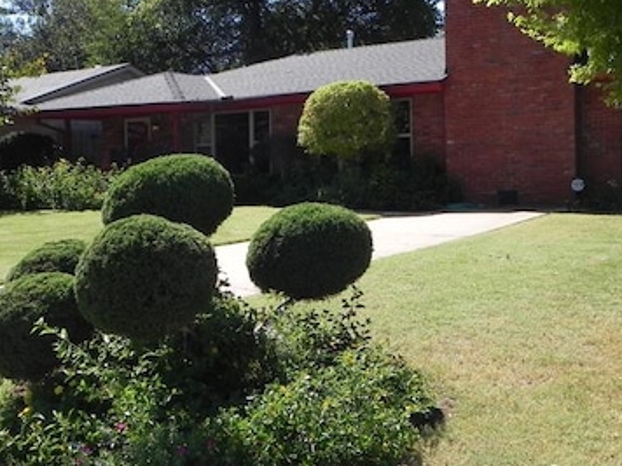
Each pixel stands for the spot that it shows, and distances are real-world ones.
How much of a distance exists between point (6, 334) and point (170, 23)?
122ft

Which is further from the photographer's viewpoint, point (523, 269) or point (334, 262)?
point (523, 269)

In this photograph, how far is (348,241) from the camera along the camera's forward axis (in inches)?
194

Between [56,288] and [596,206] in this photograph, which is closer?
[56,288]

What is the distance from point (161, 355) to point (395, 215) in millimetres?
11917

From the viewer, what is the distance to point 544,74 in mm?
17225

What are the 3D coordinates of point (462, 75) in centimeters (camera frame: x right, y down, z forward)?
(335, -350, 1799)

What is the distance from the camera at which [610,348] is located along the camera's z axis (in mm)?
5896

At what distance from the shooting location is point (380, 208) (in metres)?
17.6

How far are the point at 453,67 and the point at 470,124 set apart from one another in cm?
136

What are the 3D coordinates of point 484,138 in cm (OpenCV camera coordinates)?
(381, -208, 1788)

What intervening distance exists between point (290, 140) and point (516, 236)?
9.48m

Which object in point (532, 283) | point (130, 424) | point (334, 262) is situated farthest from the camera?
point (532, 283)

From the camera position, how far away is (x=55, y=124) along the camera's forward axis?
86.1 ft

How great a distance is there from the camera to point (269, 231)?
4.97 m

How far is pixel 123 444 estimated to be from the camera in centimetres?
392

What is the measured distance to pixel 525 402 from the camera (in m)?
4.80

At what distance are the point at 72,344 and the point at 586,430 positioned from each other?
275 centimetres

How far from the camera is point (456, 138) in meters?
18.1

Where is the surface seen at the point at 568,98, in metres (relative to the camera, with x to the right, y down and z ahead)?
(5.38, -2.82, 17.03)

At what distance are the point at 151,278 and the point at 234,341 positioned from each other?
0.94m

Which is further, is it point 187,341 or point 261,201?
point 261,201

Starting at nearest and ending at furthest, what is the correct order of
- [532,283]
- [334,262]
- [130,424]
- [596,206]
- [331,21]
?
[130,424] → [334,262] → [532,283] → [596,206] → [331,21]
